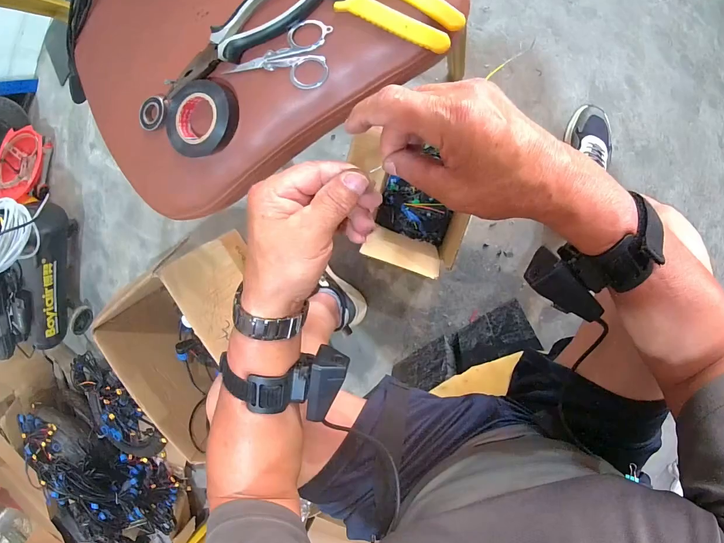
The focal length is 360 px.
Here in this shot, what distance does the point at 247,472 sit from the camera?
27.7 cm

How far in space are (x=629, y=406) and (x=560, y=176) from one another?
310 millimetres

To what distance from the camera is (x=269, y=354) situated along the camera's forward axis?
0.27m

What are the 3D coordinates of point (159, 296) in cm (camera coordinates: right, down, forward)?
(-52.9, 5.8, 83.0)

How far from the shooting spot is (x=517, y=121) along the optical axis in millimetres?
179

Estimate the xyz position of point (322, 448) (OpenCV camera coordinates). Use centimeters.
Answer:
(-4.7, 20.0, 37.1)

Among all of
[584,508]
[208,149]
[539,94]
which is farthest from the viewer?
[539,94]

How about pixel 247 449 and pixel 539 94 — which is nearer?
pixel 247 449

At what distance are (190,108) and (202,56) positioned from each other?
49 mm

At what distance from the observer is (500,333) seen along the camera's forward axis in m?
0.67

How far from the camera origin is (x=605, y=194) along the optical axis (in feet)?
0.59

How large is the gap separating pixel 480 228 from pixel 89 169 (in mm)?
1106

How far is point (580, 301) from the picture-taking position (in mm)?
232

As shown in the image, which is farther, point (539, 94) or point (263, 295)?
point (539, 94)

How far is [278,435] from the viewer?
0.947ft

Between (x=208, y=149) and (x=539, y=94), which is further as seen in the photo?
(x=539, y=94)

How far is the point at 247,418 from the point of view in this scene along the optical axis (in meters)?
0.28

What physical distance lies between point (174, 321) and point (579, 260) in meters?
0.89

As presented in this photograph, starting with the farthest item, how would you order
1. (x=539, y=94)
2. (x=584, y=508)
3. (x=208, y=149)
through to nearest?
(x=539, y=94)
(x=208, y=149)
(x=584, y=508)

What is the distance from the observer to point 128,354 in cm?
71.8

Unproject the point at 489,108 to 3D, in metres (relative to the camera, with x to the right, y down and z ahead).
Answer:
(0.068, -0.090, 0.173)

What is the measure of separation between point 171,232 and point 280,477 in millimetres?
754

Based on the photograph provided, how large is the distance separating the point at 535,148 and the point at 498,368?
0.41 m
